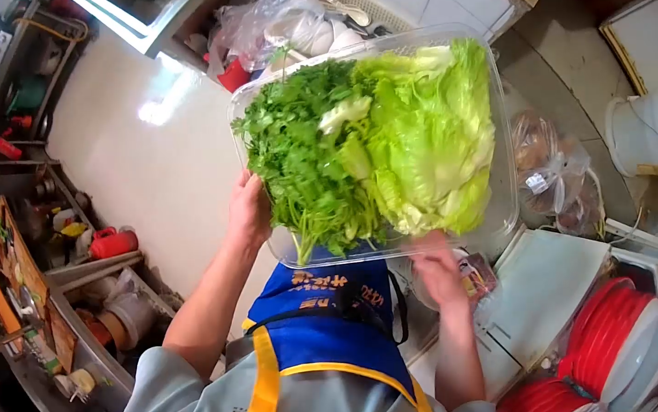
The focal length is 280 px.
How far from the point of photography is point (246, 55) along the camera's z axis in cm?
69.9

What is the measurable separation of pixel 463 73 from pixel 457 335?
374 mm

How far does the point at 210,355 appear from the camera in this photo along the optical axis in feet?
1.132

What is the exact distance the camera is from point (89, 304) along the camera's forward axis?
1.019 metres

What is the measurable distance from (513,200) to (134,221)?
1952 mm

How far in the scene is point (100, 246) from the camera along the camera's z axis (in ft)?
3.696

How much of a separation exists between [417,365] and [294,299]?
759mm

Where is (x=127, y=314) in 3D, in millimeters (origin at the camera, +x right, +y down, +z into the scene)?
(-976, 523, 1043)

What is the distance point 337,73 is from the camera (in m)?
0.325

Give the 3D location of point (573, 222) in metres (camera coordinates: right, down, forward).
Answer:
(0.776, 0.041, 0.637)

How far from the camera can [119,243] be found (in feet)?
4.010

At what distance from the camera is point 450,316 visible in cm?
39.9

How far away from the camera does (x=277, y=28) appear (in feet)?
2.259

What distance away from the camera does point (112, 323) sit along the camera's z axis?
0.977 m

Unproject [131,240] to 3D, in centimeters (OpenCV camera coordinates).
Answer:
(-113.8, 18.8, 133.3)
